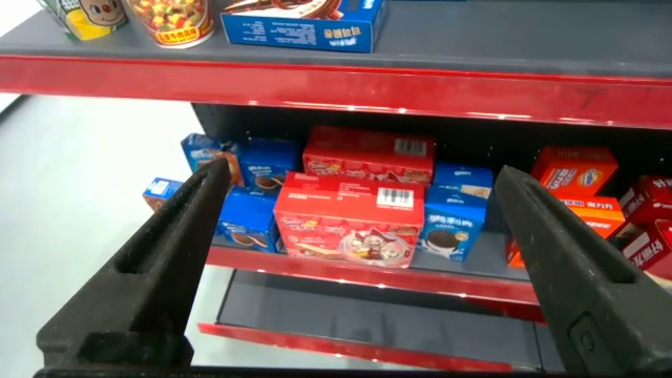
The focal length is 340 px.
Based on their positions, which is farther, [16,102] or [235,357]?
[16,102]

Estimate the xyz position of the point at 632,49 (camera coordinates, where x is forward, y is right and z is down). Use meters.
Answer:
(0.313, 0.268, -0.132)

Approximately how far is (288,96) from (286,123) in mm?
437

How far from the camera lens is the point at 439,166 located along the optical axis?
2.029 ft

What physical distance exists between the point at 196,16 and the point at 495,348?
3.641 ft

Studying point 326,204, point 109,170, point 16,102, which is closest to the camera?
point 326,204

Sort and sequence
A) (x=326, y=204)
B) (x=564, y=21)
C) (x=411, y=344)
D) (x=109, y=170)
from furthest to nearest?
(x=109, y=170) → (x=411, y=344) → (x=326, y=204) → (x=564, y=21)

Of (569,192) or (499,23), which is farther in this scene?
(569,192)

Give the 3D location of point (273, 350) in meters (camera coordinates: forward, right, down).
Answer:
(1.159, -0.205, 0.513)

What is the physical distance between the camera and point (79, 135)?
1889mm

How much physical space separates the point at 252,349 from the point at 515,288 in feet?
2.863

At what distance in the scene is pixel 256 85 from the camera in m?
0.334

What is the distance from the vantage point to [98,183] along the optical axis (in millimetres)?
1707

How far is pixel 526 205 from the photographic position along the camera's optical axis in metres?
0.109

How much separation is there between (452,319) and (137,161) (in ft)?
5.365

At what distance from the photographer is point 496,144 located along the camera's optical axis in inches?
26.01

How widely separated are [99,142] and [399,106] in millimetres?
2034

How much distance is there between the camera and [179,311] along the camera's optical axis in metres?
0.089

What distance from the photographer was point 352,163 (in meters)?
0.622

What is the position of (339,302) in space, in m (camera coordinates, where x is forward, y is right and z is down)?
(1.147, 0.014, 0.352)

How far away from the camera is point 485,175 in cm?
60.4

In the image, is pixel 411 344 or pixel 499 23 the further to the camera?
pixel 411 344

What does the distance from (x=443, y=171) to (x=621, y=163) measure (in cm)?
33.0
